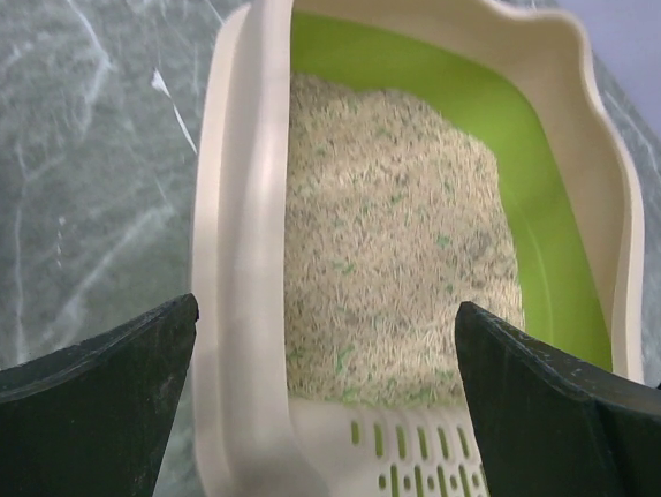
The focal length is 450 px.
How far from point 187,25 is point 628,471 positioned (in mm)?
433

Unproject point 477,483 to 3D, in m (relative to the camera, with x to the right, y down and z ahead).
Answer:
(0.072, 0.116, 0.217)

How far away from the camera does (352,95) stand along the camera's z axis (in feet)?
1.286

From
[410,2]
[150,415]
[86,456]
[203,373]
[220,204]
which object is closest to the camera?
[86,456]

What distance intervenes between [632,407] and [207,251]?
0.188 meters

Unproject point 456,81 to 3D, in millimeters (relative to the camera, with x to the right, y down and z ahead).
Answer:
(111, -146, 393)

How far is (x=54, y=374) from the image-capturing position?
0.279ft

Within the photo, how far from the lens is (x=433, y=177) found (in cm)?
38.7

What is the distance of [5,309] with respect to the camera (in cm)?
26.0

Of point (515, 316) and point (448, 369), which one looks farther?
point (515, 316)

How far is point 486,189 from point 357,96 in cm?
14.3

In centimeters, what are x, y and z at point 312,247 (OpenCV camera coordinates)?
(-1.3, -0.1, 33.0)

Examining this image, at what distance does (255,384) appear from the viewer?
0.573 ft

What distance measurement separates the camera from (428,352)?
332mm

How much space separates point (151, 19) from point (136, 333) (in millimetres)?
360

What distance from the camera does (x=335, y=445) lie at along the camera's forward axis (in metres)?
0.203

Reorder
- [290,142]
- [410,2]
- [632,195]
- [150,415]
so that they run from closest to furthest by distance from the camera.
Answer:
[150,415]
[632,195]
[410,2]
[290,142]

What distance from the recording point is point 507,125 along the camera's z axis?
40.2 cm

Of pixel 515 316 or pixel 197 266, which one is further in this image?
pixel 515 316

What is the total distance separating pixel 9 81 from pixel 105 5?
106mm

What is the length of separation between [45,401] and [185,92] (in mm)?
331

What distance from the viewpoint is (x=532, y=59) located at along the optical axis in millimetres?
348

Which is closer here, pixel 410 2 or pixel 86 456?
pixel 86 456
